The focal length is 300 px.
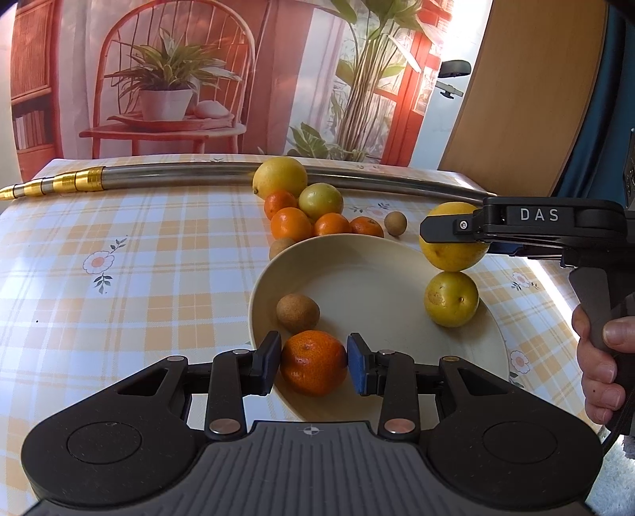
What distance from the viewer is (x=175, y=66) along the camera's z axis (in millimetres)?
529

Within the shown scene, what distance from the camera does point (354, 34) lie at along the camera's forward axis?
0.564 metres

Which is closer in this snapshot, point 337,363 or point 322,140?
point 337,363

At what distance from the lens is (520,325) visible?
0.255m

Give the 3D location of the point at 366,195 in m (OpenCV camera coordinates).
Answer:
(0.077, -0.102, 0.405)

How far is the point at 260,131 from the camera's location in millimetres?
713

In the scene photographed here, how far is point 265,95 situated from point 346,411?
723 mm

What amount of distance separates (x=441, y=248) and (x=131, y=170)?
340 millimetres

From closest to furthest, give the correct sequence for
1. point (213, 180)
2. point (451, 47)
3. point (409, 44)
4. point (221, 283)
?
1. point (221, 283)
2. point (213, 180)
3. point (409, 44)
4. point (451, 47)

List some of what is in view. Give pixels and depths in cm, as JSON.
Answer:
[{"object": "small orange", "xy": [314, 363], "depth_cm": 13.3}, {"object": "plate", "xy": [357, 278], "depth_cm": 25.3}, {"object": "yellow fruit", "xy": [451, 299], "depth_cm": 20.1}, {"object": "brown fruit", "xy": [298, 312], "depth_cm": 18.6}]

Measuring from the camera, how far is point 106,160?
0.371 m

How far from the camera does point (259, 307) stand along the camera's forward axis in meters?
0.185

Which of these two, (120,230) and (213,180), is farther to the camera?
(213,180)

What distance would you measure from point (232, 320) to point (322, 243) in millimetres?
98

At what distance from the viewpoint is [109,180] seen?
0.286 metres

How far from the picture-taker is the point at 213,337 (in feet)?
0.618

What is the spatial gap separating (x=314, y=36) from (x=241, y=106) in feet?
0.850

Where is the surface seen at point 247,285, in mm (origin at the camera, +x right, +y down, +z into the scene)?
(-50, 14, 231)
